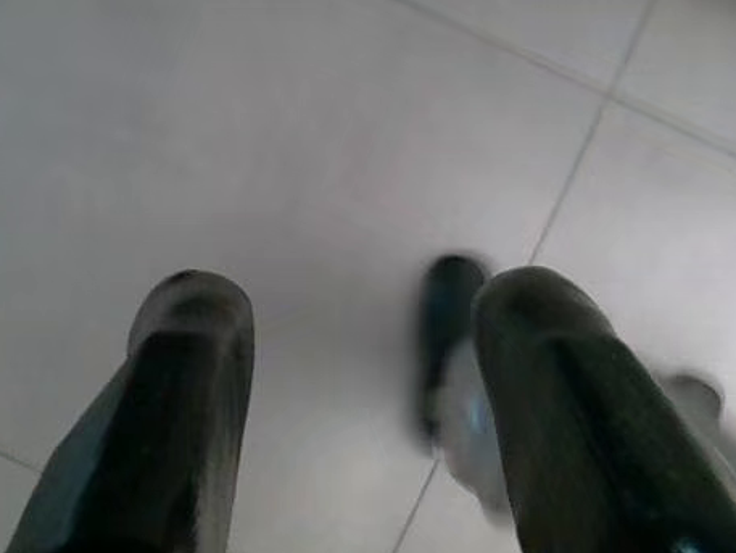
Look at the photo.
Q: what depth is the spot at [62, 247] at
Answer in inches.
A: 25.0
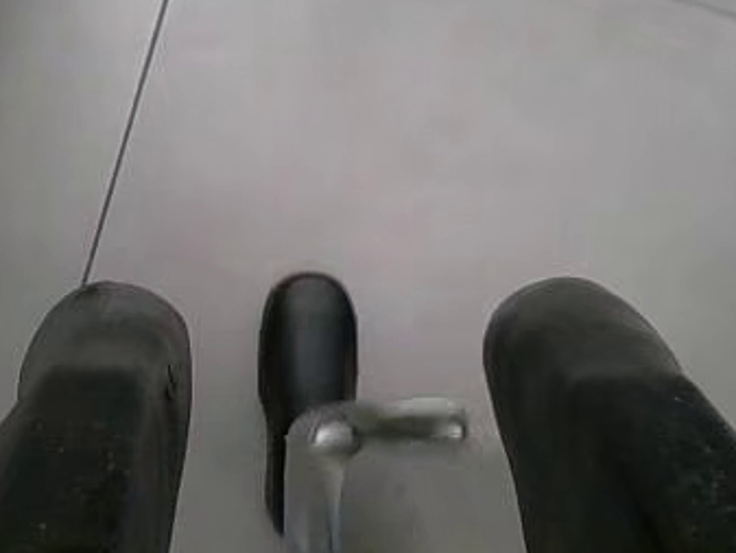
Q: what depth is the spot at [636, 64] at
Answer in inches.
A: 26.8
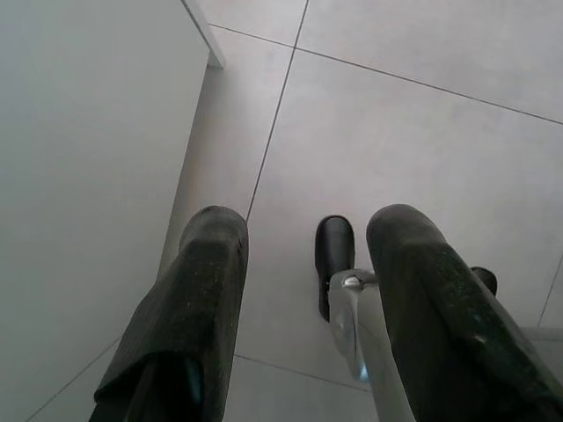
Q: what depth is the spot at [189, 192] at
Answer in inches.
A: 26.2
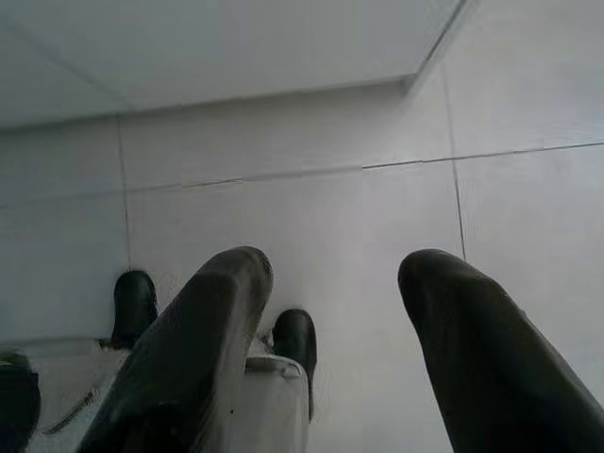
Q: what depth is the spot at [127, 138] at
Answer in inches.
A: 25.8
